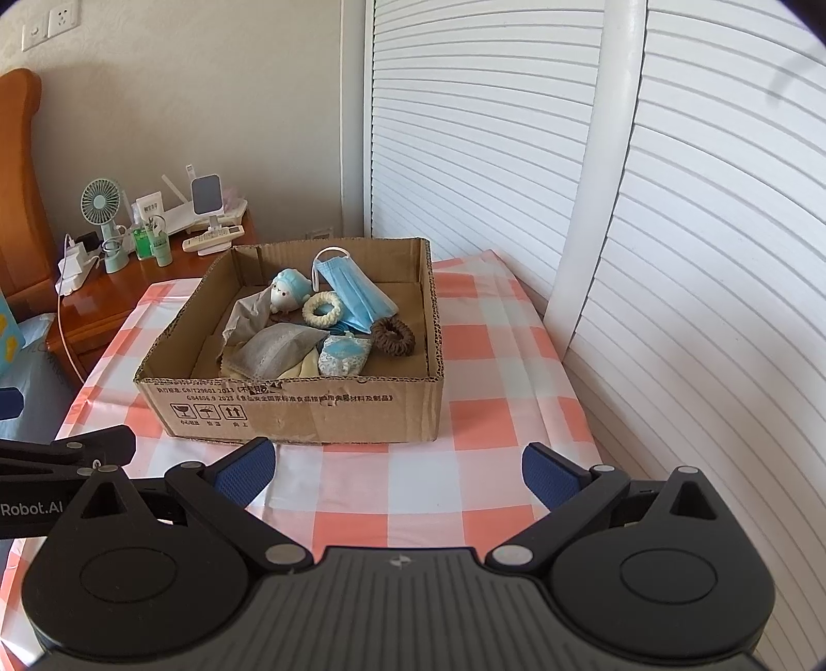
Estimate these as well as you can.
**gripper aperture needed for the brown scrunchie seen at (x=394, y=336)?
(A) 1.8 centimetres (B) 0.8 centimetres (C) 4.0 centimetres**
C

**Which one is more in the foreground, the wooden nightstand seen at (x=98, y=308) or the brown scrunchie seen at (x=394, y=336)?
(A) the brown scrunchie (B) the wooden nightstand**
A

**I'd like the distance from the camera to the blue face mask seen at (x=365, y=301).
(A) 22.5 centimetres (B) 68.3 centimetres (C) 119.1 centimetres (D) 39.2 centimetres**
D

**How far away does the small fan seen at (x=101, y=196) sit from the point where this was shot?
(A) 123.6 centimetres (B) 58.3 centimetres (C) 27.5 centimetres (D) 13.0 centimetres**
B

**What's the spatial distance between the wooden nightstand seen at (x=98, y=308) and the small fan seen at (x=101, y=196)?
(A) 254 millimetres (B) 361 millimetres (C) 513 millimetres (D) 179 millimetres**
A

